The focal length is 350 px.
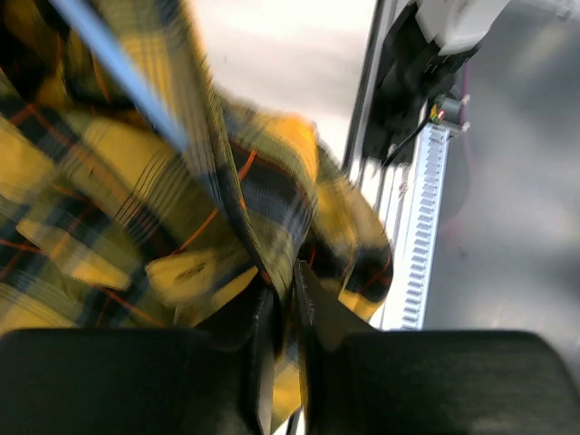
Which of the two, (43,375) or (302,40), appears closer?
(43,375)

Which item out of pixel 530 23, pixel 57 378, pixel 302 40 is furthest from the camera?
pixel 530 23

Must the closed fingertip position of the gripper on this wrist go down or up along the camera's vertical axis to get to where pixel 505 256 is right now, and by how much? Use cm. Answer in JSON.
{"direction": "down", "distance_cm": 2.8}

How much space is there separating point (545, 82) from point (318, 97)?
1.198ft

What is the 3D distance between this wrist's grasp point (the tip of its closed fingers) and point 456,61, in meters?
0.327

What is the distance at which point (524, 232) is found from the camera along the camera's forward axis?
0.483m

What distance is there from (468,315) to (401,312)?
92 mm

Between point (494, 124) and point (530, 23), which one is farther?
point (530, 23)

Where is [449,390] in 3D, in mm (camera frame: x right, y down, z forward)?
(15, 16, 33)

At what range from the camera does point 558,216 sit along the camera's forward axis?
0.496 meters

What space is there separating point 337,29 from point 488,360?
0.563 metres

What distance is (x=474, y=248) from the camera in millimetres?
468

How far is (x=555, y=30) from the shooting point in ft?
1.859

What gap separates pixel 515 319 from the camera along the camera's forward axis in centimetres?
45.5

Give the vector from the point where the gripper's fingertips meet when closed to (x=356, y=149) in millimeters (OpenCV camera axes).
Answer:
(89, -114, 324)

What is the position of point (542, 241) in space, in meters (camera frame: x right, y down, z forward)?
(0.348, 0.029, 0.484)

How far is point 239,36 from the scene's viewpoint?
0.486 m

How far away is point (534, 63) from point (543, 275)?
0.330 meters

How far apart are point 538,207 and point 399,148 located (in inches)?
8.76

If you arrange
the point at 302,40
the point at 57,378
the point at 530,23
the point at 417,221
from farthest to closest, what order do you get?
the point at 530,23 → the point at 302,40 → the point at 417,221 → the point at 57,378

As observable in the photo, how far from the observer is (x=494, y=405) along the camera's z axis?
30 mm

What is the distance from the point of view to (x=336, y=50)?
50.3cm

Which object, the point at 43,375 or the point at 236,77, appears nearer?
the point at 43,375

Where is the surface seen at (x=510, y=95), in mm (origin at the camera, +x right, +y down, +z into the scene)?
(332, -190, 529)

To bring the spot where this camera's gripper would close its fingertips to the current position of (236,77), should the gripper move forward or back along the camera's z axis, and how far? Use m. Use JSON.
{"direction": "forward", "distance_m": 0.323}

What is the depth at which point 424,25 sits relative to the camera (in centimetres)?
34.5

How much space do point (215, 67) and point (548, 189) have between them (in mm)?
500
